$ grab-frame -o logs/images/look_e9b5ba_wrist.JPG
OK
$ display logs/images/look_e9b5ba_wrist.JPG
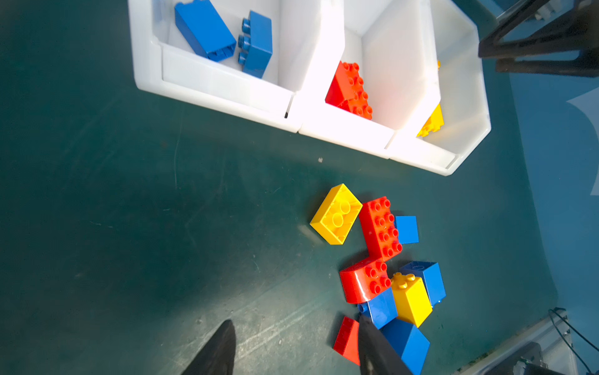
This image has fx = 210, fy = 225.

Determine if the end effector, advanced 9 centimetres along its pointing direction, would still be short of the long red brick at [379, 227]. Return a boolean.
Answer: True
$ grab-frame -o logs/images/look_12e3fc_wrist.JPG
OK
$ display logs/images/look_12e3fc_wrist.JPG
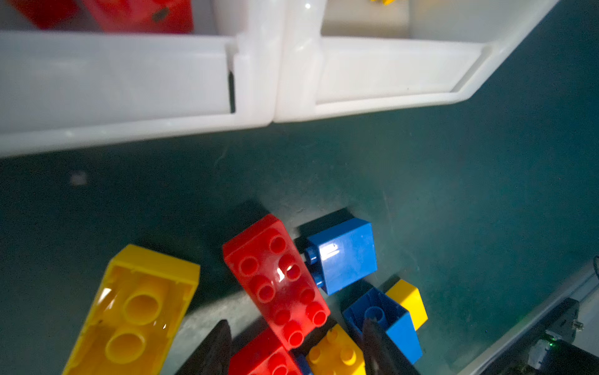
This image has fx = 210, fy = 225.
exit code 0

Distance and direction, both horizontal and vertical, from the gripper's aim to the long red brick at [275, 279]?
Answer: Left: 1.0 centimetres, then up: 0.5 centimetres.
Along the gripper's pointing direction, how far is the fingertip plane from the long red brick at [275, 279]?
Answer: ~1.9 centimetres.
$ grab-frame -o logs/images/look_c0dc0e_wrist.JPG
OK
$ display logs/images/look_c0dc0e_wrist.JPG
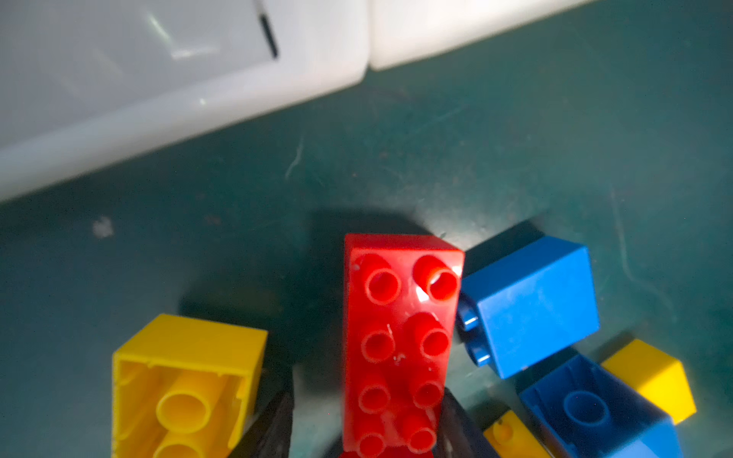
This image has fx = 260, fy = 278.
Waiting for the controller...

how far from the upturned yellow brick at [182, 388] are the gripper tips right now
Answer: ~5.7 centimetres.
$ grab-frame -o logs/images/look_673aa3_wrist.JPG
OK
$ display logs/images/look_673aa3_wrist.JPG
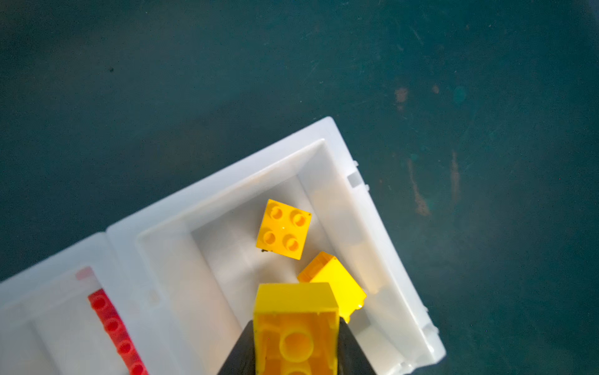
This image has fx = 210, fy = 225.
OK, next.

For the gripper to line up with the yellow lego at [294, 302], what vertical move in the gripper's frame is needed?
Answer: Up: 1.6 centimetres.
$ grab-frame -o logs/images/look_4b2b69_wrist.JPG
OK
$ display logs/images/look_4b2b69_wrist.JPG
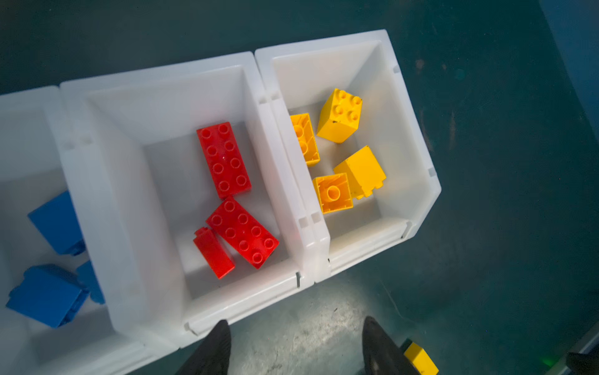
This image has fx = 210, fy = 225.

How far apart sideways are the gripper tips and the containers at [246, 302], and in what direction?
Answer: Left: 3.9 centimetres.
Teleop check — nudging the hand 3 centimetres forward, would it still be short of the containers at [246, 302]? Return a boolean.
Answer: True
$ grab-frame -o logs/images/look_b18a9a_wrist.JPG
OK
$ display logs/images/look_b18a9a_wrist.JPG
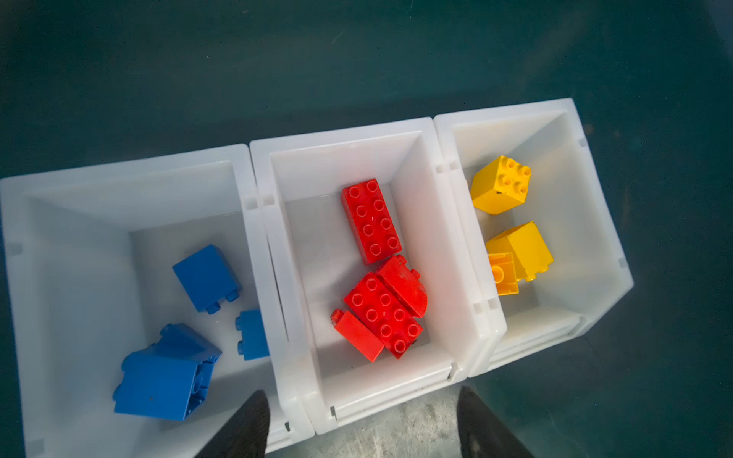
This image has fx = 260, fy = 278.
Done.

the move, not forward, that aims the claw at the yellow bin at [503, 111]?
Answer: Right: 10.8 centimetres, then up: 8.4 centimetres.
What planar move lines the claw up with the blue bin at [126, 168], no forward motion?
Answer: Left: 12.8 centimetres, then up: 5.9 centimetres.
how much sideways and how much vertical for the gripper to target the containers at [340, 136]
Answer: Left: 1.2 centimetres, then up: 7.1 centimetres.
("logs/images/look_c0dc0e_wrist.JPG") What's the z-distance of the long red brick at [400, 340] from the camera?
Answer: ~7.2 centimetres.
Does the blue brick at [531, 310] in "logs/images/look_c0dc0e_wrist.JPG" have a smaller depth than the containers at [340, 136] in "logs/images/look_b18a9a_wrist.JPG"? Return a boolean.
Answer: True
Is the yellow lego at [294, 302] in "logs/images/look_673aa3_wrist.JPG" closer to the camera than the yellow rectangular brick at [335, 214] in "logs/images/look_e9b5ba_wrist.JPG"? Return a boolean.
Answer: True
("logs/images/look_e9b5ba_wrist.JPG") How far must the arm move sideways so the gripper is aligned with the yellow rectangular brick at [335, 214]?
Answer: Right: 4.0 centimetres.
